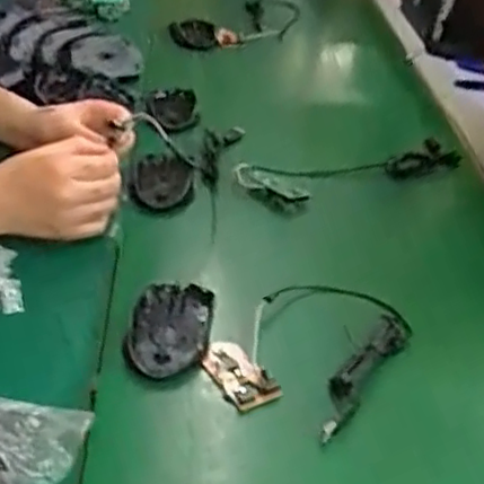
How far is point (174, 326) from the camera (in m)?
0.58
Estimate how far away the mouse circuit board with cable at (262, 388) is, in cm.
58.0
